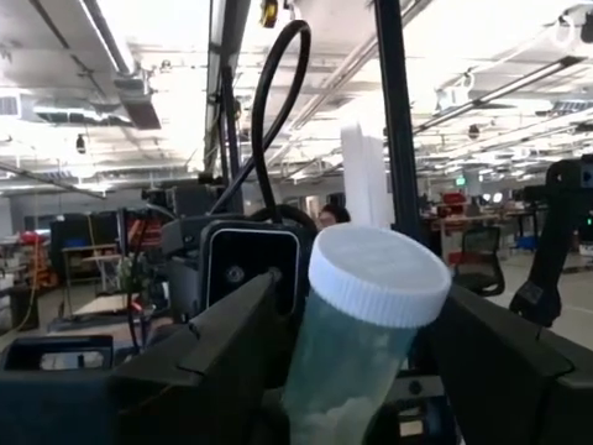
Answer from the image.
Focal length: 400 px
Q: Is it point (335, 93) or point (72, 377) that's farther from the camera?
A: point (335, 93)
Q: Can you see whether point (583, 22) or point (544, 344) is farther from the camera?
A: point (583, 22)
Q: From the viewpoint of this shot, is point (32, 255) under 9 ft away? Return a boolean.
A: False
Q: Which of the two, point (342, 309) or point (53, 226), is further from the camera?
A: point (53, 226)
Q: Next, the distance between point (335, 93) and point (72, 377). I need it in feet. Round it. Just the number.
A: 17
